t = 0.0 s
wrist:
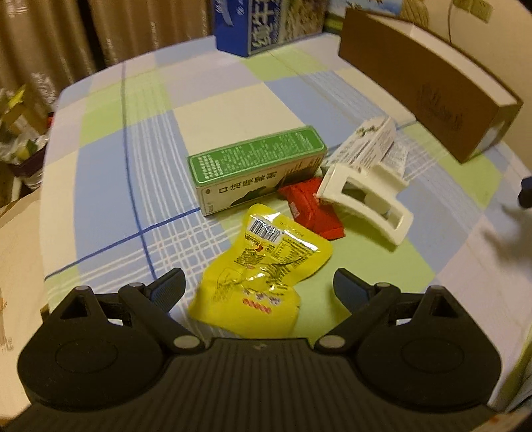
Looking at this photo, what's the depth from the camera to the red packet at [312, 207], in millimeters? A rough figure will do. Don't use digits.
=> Two hundred five millimetres.
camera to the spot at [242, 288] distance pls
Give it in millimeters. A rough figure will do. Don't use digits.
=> One hundred sixty-eight millimetres.
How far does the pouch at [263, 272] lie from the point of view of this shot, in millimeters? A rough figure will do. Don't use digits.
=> One hundred seventy-four millimetres.
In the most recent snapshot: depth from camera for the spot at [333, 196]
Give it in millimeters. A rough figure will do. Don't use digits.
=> One hundred eighty-three millimetres.
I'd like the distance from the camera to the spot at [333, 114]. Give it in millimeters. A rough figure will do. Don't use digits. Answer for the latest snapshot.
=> Three hundred thirteen millimetres.
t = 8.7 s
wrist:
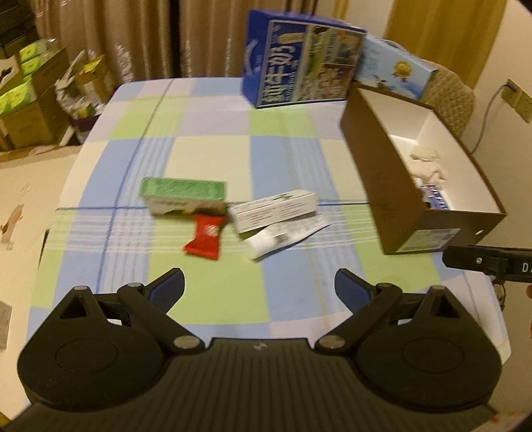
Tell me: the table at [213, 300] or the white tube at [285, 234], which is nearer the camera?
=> The table.
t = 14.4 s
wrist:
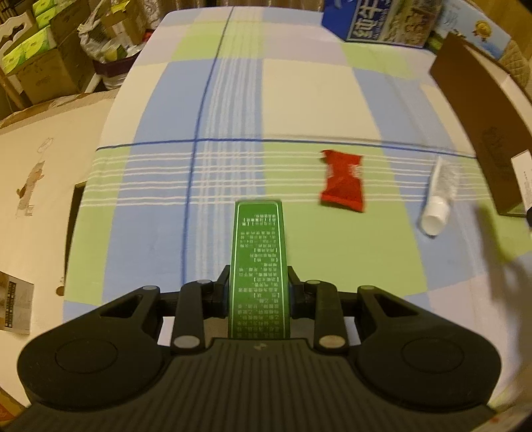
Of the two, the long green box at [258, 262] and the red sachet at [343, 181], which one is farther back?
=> The red sachet.
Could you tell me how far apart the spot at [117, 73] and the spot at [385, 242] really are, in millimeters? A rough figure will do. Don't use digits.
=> One thousand forty-nine millimetres.
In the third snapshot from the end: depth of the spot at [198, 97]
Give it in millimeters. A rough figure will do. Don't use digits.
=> Three hundred twenty-eight millimetres.
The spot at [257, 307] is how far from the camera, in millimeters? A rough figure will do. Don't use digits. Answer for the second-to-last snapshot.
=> Two hundred eighty-five millimetres.
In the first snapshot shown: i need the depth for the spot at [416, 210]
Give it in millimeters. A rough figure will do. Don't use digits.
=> Two hundred thirty-two millimetres.
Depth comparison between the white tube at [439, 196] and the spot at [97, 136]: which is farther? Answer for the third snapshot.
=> The spot at [97, 136].
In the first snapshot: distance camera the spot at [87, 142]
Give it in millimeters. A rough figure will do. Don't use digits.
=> Two hundred seventy-eight millimetres.
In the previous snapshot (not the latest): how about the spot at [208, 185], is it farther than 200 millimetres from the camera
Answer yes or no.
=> Yes.
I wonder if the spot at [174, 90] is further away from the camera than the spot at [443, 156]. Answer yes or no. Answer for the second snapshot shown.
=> Yes.
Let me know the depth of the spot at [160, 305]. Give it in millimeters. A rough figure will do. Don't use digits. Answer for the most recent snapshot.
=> Ninety-one millimetres.
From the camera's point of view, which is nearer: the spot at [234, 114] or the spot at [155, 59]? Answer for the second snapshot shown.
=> The spot at [234, 114].
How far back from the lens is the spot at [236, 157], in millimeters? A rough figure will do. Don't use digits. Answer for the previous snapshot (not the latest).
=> Four hundred thirty-eight millimetres.
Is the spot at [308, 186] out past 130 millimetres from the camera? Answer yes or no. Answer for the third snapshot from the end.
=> Yes.
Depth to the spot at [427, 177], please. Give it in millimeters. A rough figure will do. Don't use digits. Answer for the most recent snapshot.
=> Two hundred fifty-four millimetres.
